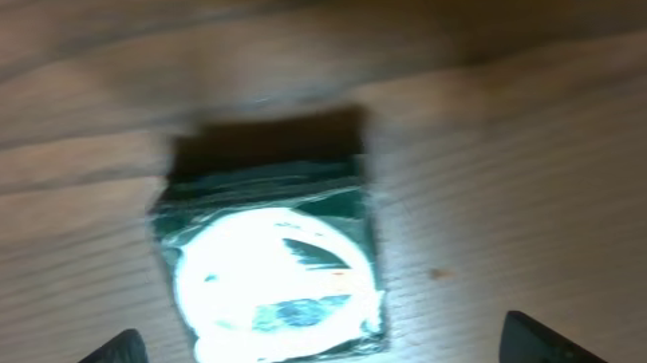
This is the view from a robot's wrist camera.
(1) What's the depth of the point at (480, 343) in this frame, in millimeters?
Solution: Estimated at 171 mm.
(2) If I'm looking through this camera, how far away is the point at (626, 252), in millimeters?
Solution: Around 157 mm.
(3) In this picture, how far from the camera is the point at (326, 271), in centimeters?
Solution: It's 11.8 cm away.
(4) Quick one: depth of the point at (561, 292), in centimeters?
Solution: 16.3 cm.
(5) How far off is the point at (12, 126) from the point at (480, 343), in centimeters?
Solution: It's about 18.0 cm.
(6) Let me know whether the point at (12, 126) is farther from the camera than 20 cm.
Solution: nope
